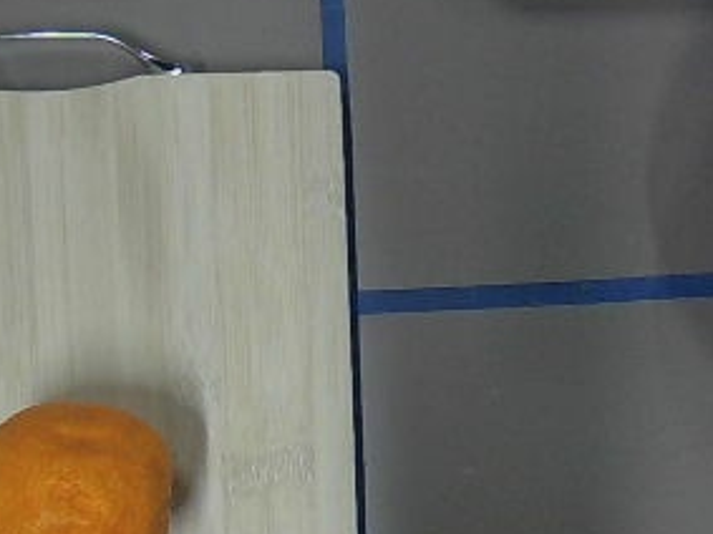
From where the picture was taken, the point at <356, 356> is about 0.49 metres away.
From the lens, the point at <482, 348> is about 0.49 metres away.
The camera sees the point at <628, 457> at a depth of 0.49 metres.
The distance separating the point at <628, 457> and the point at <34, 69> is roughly 0.29 metres.
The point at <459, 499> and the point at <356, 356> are 0.08 metres apart.
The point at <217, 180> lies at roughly 0.47 metres from the camera.
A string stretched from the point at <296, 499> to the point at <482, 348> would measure 0.10 metres.
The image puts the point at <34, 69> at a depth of 0.48 metres.
